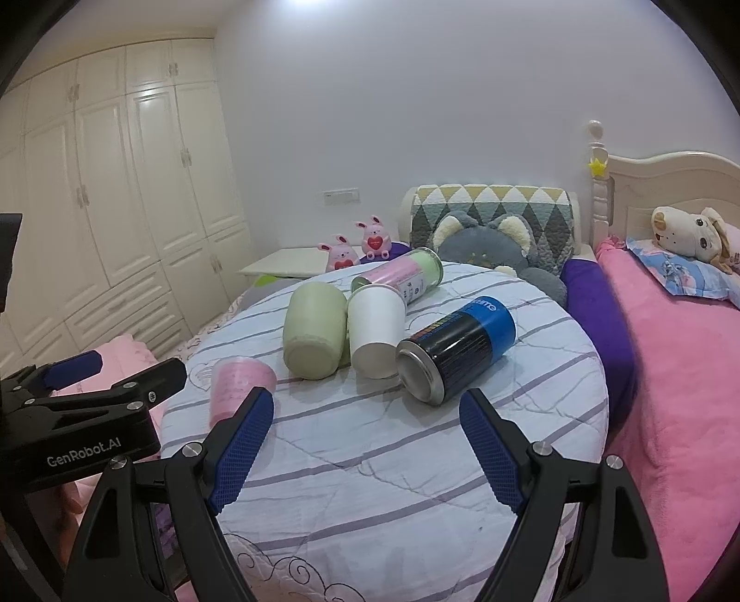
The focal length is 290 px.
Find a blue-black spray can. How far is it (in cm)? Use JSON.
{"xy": [456, 348], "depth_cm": 22.8}
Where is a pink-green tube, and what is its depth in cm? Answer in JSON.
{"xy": [400, 276], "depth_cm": 38.4}
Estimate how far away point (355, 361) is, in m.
0.28
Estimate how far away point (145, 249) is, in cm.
139.7
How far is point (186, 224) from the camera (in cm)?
161.7
